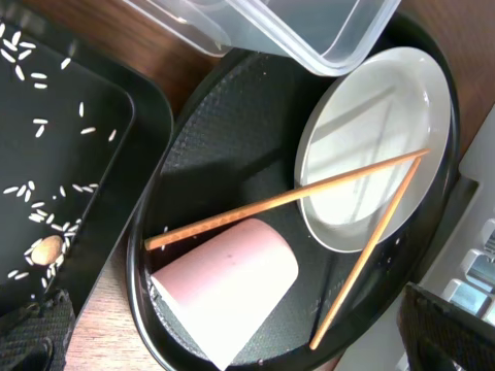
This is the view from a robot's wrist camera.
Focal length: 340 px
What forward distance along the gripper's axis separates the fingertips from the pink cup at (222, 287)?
86 mm
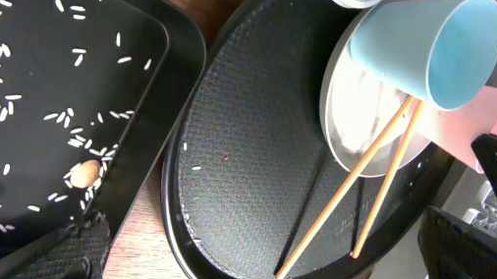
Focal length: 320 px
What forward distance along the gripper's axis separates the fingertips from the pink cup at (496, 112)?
158 mm
